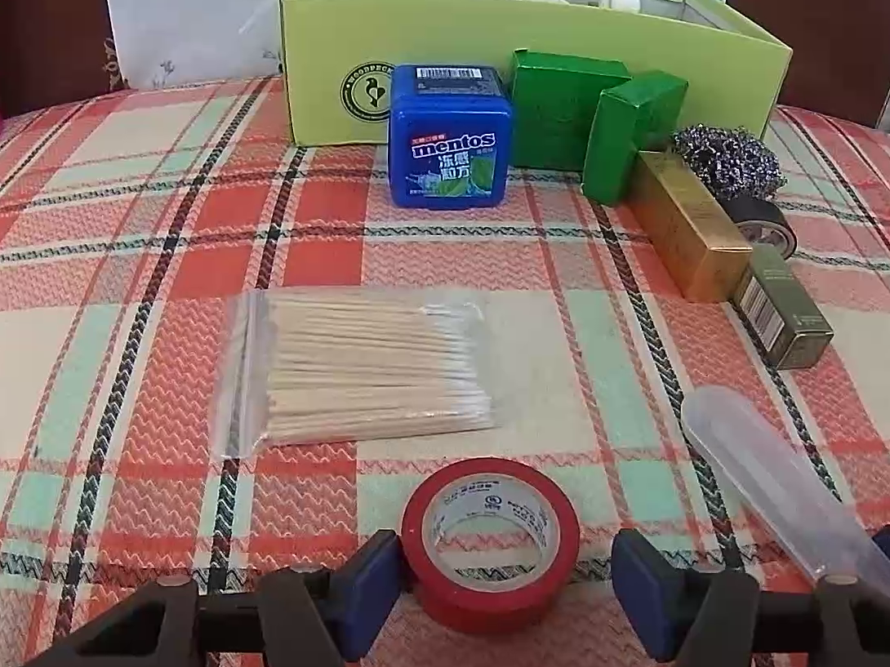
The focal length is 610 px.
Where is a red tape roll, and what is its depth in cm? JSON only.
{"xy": [490, 544], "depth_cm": 16.6}
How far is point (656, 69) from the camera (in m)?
0.286
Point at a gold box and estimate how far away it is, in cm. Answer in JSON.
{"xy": [688, 230], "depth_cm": 24.6}
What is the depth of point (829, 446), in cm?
21.2
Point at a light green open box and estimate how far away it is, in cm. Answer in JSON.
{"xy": [448, 29], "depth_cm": 26.0}
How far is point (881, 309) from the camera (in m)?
0.282
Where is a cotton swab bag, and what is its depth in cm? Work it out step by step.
Location: (370, 373)
Edges: (219, 378), (492, 352)
Apparent span = sqrt((492 - 219)^2 + (378 - 352)^2) = 274 px
True span ≈ 10.0 cm
Distance = focal length * true span / apparent span = 610 * 10.0 / 274 = 22.3 cm
